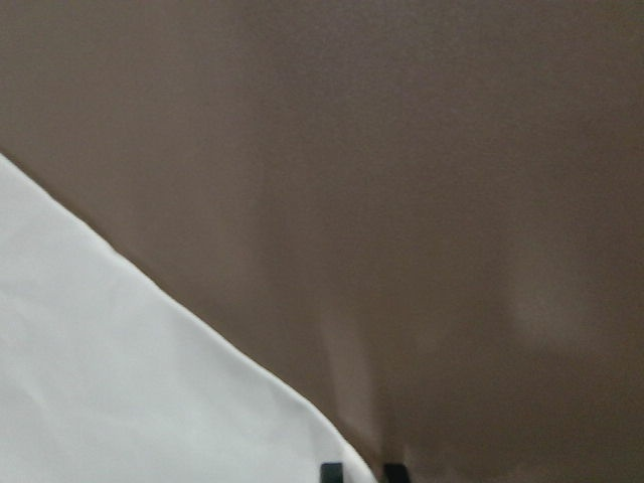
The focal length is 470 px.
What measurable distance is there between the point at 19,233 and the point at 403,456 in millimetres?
165

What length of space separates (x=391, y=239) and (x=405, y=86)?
48mm

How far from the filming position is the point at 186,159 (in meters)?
0.162

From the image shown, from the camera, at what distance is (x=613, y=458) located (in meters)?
0.142

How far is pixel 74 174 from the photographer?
17.3cm

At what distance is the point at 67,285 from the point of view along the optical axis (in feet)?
0.586

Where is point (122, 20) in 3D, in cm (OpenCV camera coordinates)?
(-6.9, -7.5, 15.9)

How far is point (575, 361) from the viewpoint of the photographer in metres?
0.142

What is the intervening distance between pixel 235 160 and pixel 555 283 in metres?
0.109

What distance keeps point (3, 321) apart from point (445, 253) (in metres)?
0.176

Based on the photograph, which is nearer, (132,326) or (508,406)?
(508,406)

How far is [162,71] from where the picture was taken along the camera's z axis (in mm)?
159

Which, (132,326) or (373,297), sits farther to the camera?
(132,326)

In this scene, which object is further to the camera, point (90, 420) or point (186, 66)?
point (90, 420)

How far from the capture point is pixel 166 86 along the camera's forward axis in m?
0.159

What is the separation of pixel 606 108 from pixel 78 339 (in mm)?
197

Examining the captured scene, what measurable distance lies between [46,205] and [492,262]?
161mm

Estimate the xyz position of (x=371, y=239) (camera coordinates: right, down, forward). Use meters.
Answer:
(0.016, 0.000, 0.151)

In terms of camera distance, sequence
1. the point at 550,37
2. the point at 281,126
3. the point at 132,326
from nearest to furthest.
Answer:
1. the point at 550,37
2. the point at 281,126
3. the point at 132,326

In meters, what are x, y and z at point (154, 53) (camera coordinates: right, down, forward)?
(-0.058, -0.064, 0.159)

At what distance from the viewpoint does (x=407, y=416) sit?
156 millimetres

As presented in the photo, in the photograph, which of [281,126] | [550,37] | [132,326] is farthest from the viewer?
[132,326]

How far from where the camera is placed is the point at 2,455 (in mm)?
198
